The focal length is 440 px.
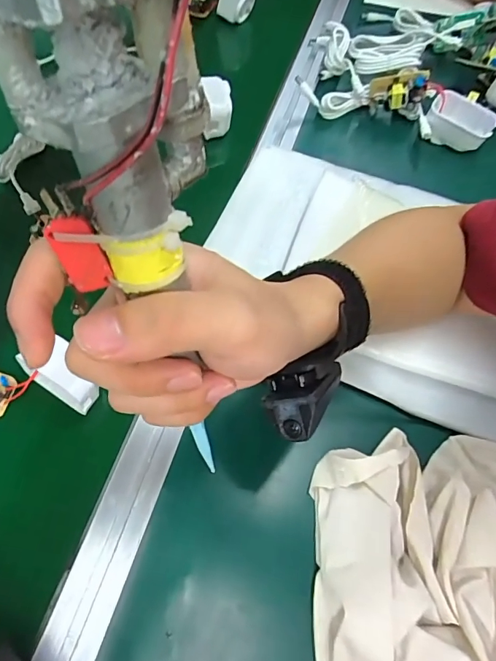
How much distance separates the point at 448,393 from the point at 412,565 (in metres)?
0.138

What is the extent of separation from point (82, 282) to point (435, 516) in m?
0.286

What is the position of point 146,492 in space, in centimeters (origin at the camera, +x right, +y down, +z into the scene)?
(-7.9, 12.3, 32.5)

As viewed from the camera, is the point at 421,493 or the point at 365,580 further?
the point at 421,493

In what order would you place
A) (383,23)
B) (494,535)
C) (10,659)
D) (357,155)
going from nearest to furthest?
(10,659), (494,535), (357,155), (383,23)

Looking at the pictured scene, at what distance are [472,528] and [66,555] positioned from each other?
0.996 ft

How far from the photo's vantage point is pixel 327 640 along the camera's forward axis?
29.0 cm

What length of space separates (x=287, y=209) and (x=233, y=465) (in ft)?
0.888

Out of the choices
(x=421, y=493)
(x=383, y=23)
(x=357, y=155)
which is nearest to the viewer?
(x=421, y=493)

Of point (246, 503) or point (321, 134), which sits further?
point (321, 134)

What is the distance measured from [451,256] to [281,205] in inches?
7.69

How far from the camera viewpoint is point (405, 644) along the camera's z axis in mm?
275

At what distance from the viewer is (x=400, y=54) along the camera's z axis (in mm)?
580

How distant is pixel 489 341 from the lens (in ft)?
1.239

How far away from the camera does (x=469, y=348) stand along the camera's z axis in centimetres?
38.0

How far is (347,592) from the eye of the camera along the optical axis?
0.946 ft

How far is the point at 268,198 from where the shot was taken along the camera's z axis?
1.566 ft

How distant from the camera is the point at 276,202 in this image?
0.478 meters

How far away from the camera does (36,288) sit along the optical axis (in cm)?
14.8

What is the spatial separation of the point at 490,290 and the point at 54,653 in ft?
1.258

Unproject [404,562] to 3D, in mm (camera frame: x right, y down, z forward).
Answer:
(101, 155, 311)

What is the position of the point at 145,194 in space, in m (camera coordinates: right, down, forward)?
(-0.031, -0.041, 0.127)

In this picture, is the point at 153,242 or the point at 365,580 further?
the point at 365,580
